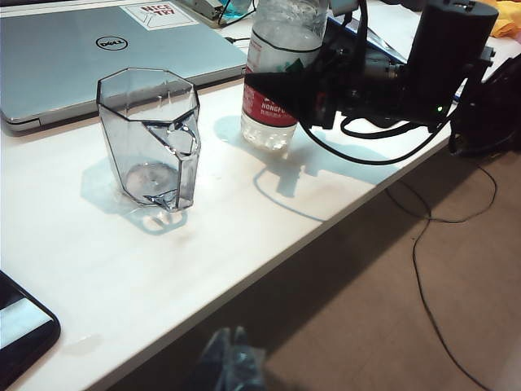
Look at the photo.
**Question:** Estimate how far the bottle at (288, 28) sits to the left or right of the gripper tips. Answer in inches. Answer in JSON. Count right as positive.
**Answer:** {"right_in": 1.0}

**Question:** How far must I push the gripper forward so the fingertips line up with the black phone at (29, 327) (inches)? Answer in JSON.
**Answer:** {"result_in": 4.3}

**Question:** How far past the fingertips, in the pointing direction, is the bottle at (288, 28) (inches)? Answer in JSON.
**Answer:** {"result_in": 11.9}

